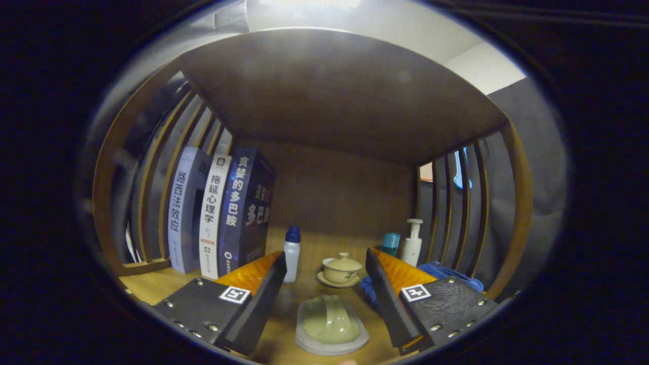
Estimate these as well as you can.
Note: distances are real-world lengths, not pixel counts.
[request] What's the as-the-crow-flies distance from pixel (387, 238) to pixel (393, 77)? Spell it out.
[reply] Fourteen inches
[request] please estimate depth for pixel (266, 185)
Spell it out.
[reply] Thirteen inches
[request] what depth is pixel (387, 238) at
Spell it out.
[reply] Thirteen inches
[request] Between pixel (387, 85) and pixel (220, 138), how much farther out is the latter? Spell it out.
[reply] Five inches
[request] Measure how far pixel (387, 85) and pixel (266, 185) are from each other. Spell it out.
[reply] Twelve inches
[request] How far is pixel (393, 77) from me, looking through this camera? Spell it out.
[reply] Six inches
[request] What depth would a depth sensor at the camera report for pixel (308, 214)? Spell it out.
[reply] Sixteen inches
